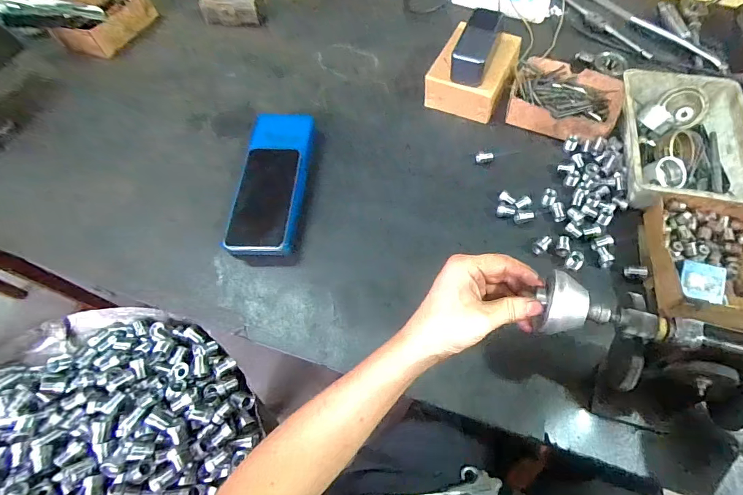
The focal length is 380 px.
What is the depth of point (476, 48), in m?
0.595
